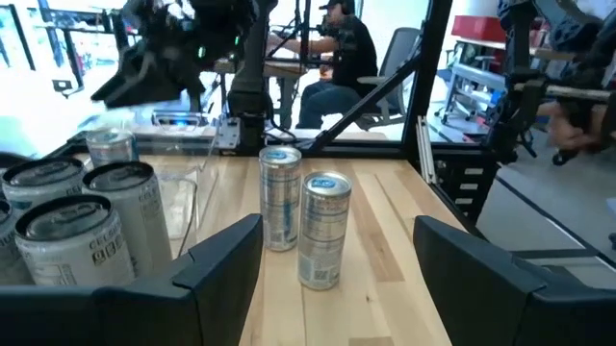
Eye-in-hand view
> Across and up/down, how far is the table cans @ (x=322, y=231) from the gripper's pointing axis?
Right by 0.2 centimeters, down by 11.5 centimeters.
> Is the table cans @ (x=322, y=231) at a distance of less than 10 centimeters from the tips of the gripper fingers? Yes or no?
No.
